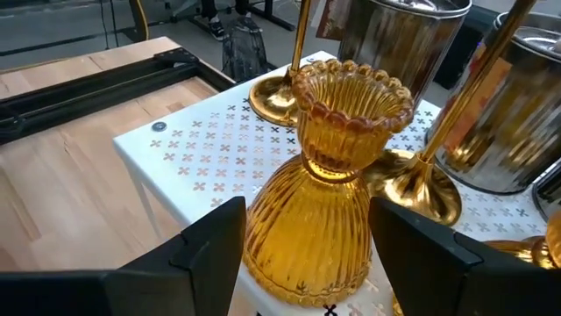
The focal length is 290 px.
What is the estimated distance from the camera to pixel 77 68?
517 millimetres

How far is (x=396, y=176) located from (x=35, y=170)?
1.358ft

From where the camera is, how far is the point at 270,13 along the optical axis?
10.600 feet

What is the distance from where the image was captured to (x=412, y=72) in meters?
0.196

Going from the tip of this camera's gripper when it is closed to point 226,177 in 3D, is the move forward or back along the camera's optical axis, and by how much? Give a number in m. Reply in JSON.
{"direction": "forward", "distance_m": 0.062}

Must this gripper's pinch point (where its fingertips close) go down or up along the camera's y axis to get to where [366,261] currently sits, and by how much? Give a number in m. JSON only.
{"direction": "down", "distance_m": 0.027}

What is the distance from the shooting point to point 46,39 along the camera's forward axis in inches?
88.30

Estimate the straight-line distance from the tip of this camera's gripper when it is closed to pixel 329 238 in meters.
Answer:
0.017

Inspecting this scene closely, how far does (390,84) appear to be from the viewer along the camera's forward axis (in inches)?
3.90

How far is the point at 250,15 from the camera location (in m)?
3.251

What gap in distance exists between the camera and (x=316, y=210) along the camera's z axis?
0.113 metres

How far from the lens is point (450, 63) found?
2492mm

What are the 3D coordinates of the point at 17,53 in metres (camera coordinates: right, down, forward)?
(-1.949, -0.779, 2.058)

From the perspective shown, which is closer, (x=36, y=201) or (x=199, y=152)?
(x=199, y=152)

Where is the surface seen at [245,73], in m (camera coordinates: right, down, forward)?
(-0.211, -0.480, 1.578)

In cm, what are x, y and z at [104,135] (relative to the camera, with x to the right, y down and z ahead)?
(-25.6, -3.4, 40.2)

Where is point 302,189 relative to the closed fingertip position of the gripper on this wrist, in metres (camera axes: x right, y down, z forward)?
(-0.003, -0.007, 0.005)

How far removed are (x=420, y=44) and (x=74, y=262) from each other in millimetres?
355

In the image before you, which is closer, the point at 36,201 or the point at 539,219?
the point at 539,219

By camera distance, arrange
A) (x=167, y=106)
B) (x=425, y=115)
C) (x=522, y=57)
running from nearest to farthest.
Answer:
1. (x=522, y=57)
2. (x=425, y=115)
3. (x=167, y=106)

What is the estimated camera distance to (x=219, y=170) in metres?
0.175

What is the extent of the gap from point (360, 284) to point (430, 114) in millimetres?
181

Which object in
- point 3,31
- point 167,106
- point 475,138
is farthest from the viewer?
point 3,31

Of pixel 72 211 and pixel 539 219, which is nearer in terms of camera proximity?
pixel 539 219

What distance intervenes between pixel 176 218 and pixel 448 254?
135 millimetres

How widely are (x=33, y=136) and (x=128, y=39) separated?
2.470 metres

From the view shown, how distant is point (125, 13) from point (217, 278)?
10.910 feet
